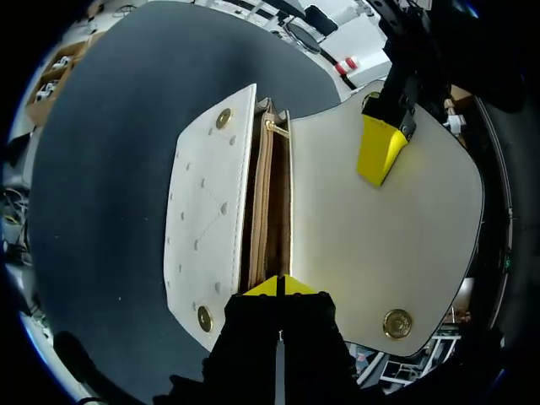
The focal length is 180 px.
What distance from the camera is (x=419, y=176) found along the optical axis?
0.08 m

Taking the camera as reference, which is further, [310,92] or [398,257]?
[310,92]

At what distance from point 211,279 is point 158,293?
119 millimetres

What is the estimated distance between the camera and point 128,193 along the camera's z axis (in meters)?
0.14

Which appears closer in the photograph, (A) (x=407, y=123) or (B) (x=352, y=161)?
(A) (x=407, y=123)

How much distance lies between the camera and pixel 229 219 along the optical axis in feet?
0.33

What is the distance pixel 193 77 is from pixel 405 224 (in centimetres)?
31.8

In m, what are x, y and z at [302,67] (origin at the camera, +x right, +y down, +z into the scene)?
(0.066, -0.415, 0.396)

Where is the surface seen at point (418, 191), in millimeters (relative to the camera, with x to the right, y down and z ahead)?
(80, -11, 80)

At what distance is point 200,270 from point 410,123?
0.17 m

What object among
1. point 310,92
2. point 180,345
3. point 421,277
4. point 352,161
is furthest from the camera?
point 310,92

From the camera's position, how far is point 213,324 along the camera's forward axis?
0.331ft

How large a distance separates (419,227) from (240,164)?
0.11m

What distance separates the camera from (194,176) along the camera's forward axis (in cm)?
13.4

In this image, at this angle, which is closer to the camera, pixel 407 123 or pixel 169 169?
pixel 407 123

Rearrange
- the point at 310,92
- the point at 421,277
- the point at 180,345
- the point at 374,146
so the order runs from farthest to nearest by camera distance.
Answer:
1. the point at 310,92
2. the point at 180,345
3. the point at 374,146
4. the point at 421,277

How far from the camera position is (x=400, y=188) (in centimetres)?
9.0

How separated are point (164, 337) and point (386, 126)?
29.4 centimetres

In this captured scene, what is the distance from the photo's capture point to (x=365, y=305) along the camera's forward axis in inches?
3.75

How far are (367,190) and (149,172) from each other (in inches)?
8.52

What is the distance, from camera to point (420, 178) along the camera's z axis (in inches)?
3.10

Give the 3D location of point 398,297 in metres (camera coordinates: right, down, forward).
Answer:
(0.069, 0.051, 0.078)

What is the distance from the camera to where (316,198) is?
0.14 m
